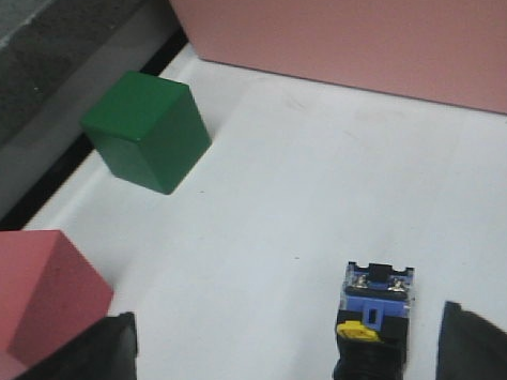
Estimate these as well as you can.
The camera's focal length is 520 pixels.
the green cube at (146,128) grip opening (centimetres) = 6.6
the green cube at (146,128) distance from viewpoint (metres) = 0.293
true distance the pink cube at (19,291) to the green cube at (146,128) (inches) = 4.4
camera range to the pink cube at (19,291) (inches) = 8.9
